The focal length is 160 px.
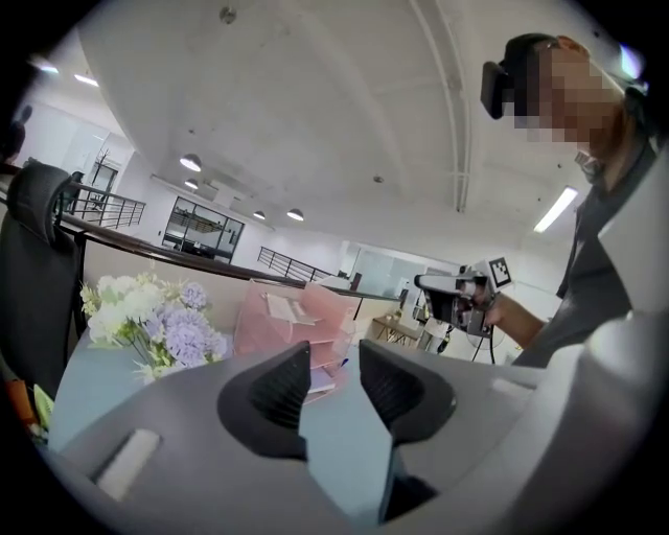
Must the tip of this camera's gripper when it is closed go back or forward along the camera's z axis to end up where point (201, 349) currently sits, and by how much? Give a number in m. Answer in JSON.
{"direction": "forward", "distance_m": 0.024}

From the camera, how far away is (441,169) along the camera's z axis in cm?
245.7

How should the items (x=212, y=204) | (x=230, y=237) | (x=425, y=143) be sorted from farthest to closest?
(x=230, y=237) → (x=212, y=204) → (x=425, y=143)

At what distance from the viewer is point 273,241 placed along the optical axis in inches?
263.64

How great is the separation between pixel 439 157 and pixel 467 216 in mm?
1734

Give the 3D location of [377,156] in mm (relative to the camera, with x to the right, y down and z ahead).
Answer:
(845, -2248, 2819)

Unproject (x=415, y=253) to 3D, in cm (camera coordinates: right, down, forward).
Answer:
(195.8, -27.9, 367.4)

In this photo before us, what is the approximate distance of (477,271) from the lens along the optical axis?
0.238 m

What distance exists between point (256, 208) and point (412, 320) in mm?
7184

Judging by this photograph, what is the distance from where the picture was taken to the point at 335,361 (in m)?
0.414

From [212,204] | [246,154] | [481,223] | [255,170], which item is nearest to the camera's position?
[481,223]

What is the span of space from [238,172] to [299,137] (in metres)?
3.098

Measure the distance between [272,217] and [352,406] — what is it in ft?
24.179

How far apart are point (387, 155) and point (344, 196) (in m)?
2.241

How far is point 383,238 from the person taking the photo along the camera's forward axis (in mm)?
4167

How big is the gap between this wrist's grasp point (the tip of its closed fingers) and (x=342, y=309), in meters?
0.422

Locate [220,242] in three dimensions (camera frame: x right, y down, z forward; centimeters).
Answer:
(-491.8, -91.1, 568.5)

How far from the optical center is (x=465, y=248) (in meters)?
3.033

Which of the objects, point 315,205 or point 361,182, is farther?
point 315,205

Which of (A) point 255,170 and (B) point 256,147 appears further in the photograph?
(A) point 255,170

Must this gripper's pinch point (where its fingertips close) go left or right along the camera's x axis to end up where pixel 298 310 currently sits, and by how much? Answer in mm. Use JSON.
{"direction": "left", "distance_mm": 135}

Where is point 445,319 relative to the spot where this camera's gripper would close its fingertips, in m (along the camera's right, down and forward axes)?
(0.215, 0.059, 0.165)

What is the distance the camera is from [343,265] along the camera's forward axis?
5.357 m

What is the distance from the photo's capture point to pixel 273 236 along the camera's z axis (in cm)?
676.3

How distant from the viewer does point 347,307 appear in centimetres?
51.1

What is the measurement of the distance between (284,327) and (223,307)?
413 mm

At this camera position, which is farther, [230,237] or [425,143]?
[230,237]
